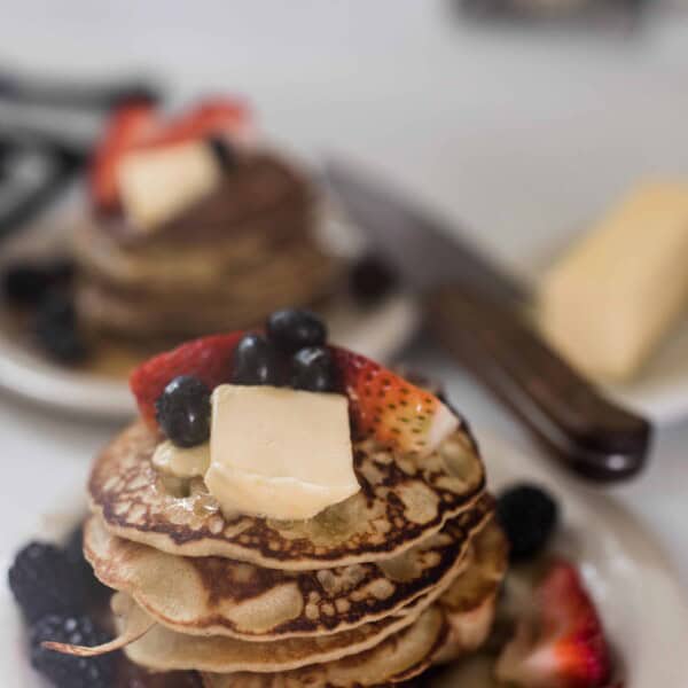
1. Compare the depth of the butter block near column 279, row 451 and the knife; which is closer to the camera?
The butter block.
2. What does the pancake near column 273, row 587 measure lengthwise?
Approximately 0.088 meters.
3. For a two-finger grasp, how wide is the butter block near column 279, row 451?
Approximately 0.035 meters.
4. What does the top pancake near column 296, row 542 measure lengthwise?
Approximately 0.093 meters.
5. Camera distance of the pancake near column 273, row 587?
Approximately 0.371 meters.
